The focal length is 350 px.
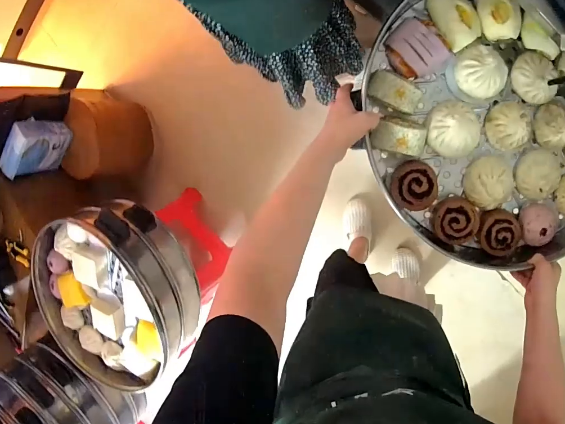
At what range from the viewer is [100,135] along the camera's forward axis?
1030mm

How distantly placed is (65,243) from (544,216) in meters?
1.126

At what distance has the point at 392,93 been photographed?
0.487 m

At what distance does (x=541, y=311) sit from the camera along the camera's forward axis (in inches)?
15.53

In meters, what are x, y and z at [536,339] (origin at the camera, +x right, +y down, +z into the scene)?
(0.364, 0.191, 0.382)

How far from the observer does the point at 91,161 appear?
1068 mm

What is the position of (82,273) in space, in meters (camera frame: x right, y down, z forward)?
(-0.536, 0.153, 0.792)

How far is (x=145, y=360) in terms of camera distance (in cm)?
75.0

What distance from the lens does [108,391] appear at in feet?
2.944

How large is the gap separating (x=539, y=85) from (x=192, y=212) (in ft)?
3.964

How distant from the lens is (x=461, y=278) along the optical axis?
1108 millimetres

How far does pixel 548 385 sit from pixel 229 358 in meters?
0.447

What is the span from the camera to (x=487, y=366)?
1223 mm

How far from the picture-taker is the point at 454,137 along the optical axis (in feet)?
1.600

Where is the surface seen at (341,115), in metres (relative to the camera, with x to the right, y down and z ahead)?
(0.075, -0.128, 0.442)
